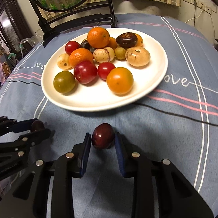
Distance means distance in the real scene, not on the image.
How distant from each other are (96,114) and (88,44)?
143 millimetres

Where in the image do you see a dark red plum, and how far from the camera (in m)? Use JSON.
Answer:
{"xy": [103, 138], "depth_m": 0.110}

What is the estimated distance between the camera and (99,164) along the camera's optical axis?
0.118 metres

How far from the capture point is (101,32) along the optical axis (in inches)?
5.81

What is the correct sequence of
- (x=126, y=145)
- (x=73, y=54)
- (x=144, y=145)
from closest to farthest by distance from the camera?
1. (x=126, y=145)
2. (x=144, y=145)
3. (x=73, y=54)

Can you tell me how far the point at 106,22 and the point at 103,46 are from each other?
1.071 feet

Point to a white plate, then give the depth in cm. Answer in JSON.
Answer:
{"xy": [97, 102], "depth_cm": 15.3}

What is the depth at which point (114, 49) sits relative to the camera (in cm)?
18.8

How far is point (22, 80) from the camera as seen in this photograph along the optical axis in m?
0.244

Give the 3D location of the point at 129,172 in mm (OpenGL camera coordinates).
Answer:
(16, -47, -65)

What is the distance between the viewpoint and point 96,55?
0.557 ft

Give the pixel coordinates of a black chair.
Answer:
[70,22]

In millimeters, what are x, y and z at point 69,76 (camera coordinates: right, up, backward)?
(-62, 53, -151)

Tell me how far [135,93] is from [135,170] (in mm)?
97

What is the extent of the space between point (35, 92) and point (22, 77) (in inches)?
5.97

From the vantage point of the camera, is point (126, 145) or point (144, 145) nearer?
point (126, 145)

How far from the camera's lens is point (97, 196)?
0.096 metres

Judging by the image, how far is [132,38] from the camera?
5.93 inches

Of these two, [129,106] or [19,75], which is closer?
[129,106]

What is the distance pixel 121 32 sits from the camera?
21.6cm
